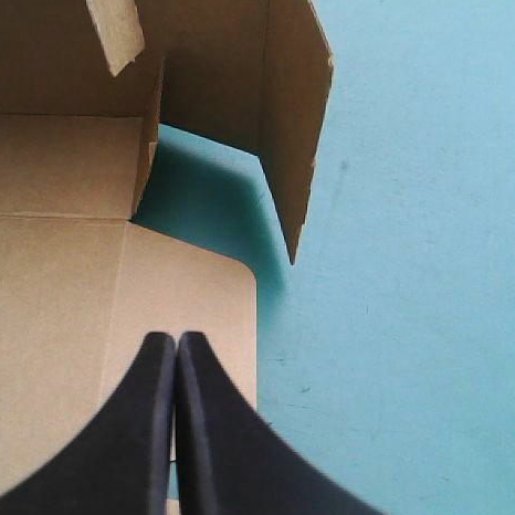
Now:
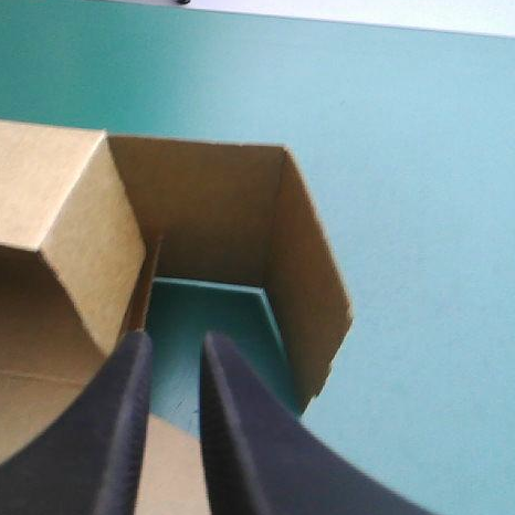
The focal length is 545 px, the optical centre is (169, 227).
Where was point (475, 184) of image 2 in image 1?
out of view
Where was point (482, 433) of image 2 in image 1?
[510, 323]
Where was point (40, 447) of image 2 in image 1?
on the gripper
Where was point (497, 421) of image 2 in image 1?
out of view
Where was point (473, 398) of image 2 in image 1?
[503, 290]
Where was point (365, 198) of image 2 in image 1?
[401, 95]
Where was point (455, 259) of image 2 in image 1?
[494, 157]
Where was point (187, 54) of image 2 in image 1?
out of view
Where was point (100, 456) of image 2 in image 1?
on the gripper
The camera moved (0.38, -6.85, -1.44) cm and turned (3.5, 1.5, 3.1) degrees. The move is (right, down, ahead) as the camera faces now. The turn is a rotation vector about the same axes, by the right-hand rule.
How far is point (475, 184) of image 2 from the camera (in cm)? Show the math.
In image 1: out of view, so can't triangulate
Depth by eye ≈ 50.6 cm
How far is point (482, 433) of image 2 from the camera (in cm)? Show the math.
In image 1: (510, 323)
Lens distortion: small
Corrected for the turn = (510, 323) rotated by (-3.5, -1.5, -3.1) degrees = (500, 338)
Parallax in y = 338 - 433 = -95 px
Pixels from centre = 338 - 227 = 111 px
Depth = (focal length × move down - pixels from centre × move ahead) / parallax = (545 × (-6.85) - 111 × (-1.44)) / (-95) = (-3733.25 - (-159.84)) / (-95) = -3573.41 / (-95) = 37.6 cm
